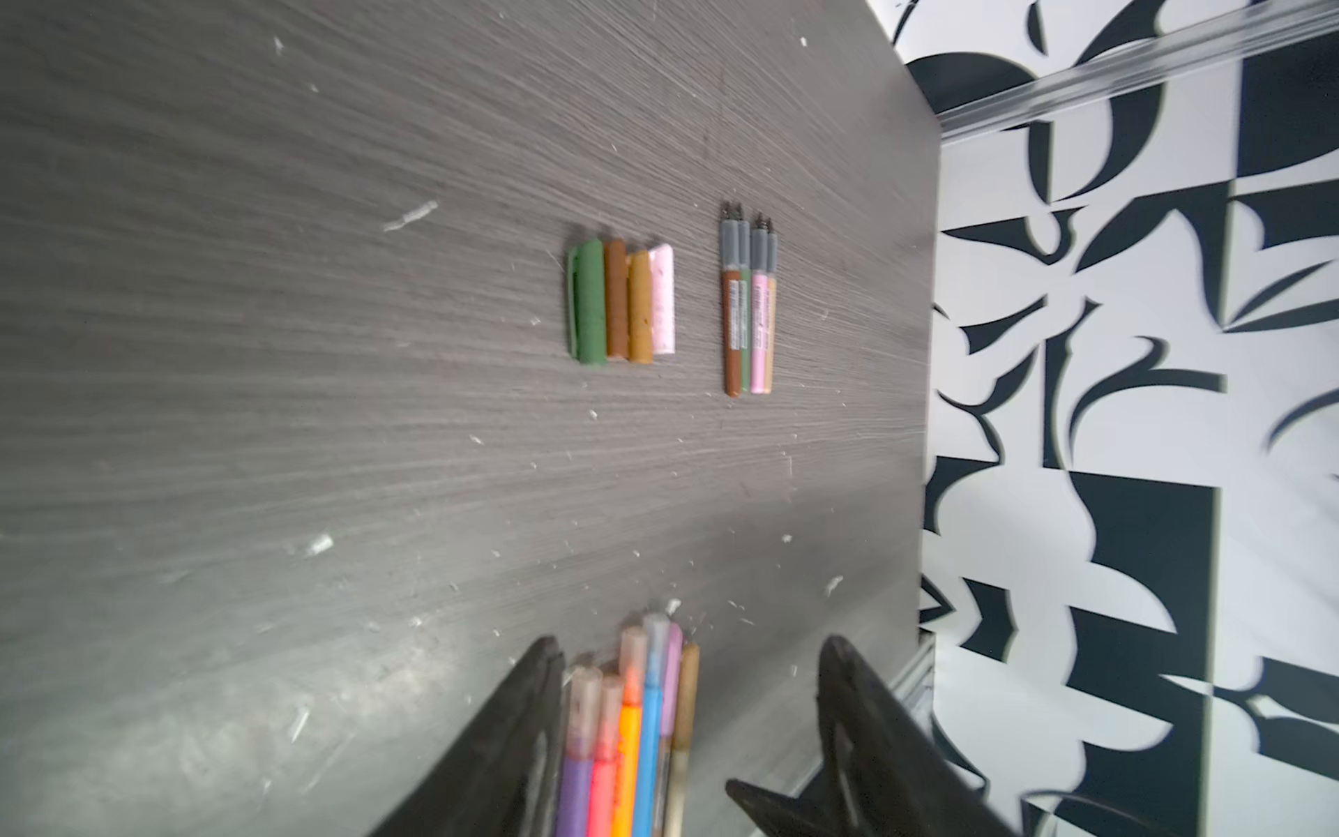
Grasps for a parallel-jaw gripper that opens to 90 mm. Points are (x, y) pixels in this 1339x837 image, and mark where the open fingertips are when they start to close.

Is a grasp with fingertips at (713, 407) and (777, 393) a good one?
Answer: No

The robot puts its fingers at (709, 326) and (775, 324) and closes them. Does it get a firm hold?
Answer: Yes

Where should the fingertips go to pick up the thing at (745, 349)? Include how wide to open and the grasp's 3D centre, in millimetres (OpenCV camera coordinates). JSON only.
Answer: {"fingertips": [[704, 270], [778, 292]], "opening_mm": 90, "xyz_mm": [42, -80, 338]}

